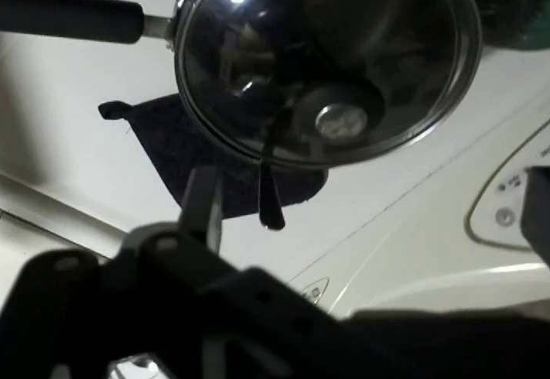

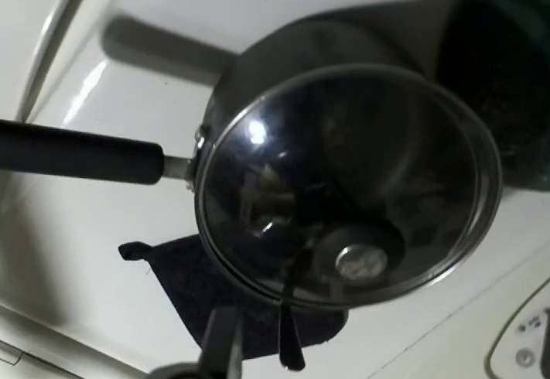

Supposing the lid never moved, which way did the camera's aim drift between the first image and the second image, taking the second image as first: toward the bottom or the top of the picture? the bottom
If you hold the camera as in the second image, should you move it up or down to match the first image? down
